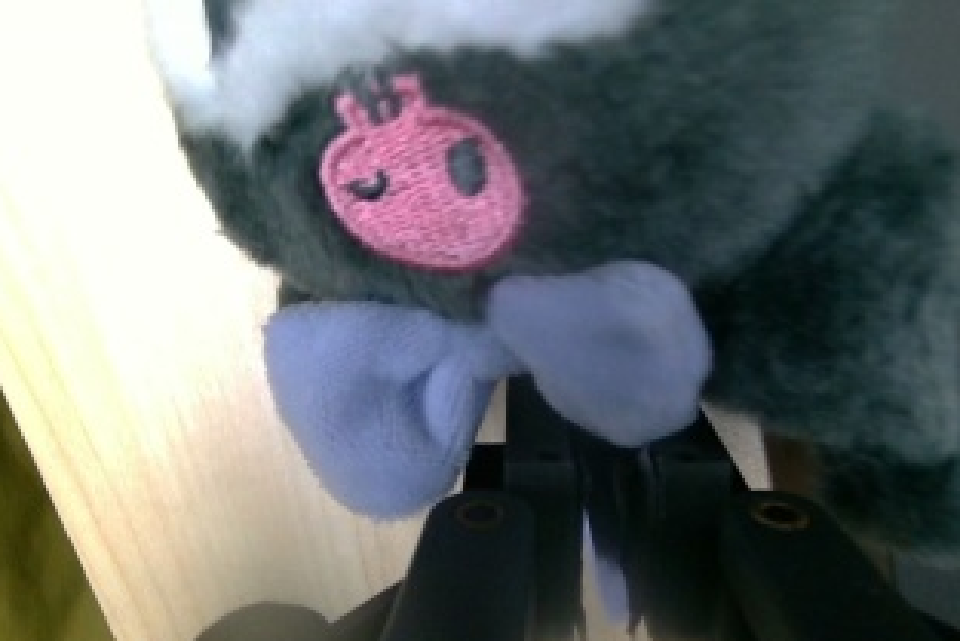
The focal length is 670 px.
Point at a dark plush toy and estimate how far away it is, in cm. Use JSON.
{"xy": [605, 194], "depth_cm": 5.8}
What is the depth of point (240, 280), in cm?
11.0
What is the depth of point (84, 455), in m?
0.12
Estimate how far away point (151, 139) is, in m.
0.10
